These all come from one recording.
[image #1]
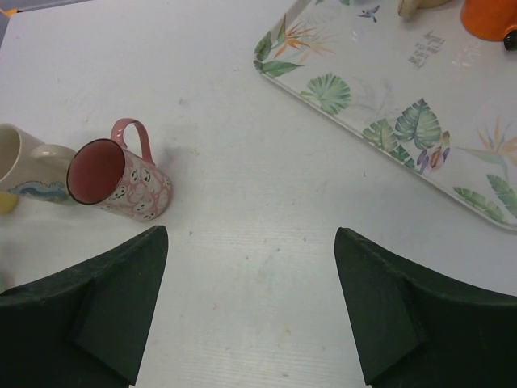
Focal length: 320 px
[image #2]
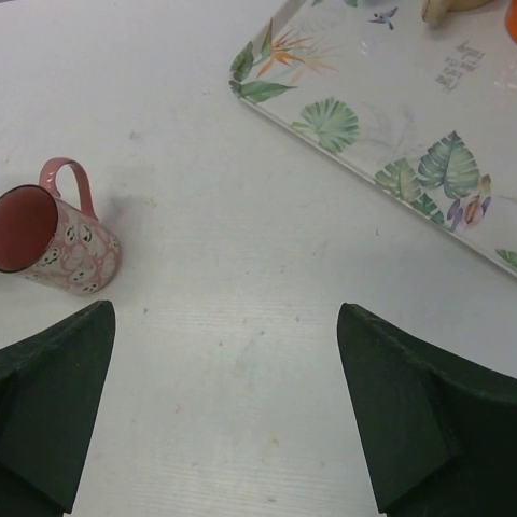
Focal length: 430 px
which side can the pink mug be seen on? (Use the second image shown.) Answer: Left.
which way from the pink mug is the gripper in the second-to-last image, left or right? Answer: Right.
